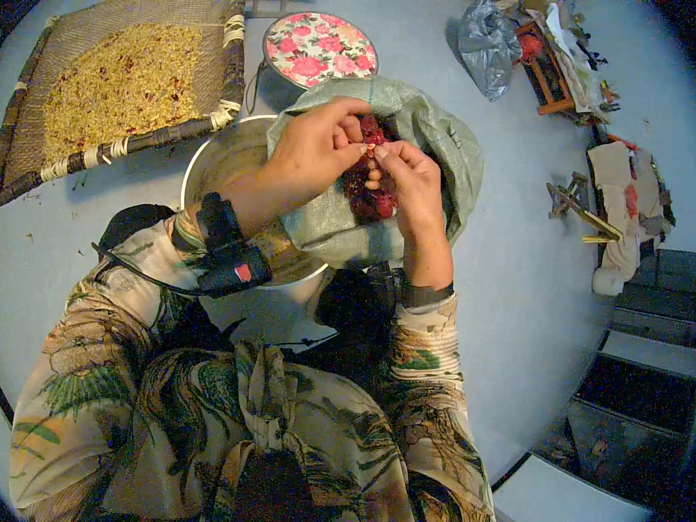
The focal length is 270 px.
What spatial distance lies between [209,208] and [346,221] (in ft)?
0.876

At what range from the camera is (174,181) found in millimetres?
342

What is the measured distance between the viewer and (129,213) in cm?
27.0

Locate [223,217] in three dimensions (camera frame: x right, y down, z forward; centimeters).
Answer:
(-11.4, -4.0, 22.6)

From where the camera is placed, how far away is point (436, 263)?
300 millimetres

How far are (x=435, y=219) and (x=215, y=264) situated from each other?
9.20 inches

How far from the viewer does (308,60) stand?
47.3cm

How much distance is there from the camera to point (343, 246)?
40.8cm

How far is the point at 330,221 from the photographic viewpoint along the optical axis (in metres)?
0.444

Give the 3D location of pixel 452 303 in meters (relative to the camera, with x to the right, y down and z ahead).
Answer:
(0.131, 0.053, 0.312)

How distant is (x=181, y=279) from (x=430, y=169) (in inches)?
11.17

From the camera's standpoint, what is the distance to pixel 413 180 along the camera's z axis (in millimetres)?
277

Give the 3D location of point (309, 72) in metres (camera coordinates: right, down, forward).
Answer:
(-0.078, -0.413, 0.478)

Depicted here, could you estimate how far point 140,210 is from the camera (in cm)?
28.1

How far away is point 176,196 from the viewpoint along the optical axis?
1.136 ft
